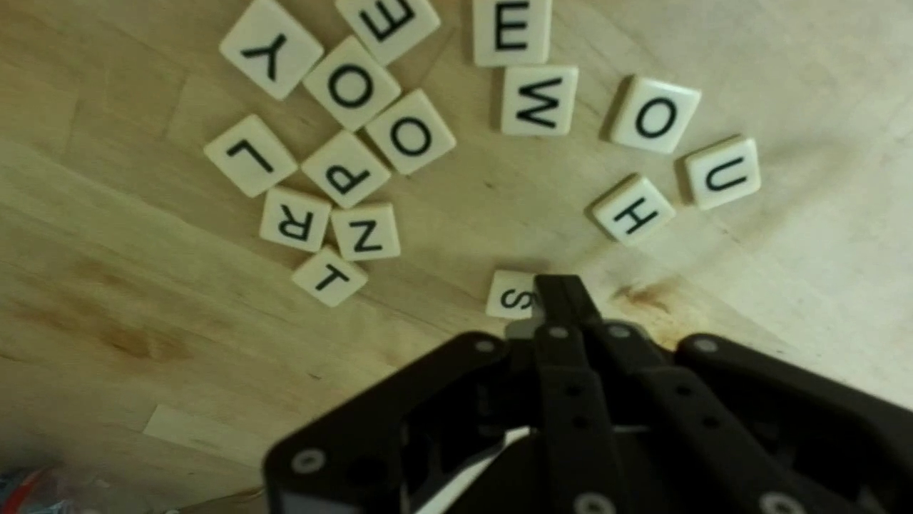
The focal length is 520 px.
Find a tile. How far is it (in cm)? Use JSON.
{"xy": [660, 102], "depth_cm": 13.8}
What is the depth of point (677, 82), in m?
0.140
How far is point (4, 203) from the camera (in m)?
0.156
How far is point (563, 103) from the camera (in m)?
0.137
